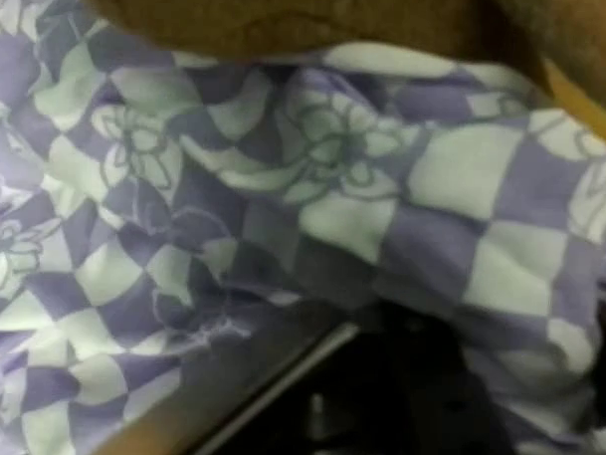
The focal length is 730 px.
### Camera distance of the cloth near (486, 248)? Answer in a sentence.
That's 4.5 inches.

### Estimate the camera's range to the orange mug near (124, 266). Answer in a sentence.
I can't answer that: there isn't an orange mug in the photo.

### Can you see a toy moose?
No.

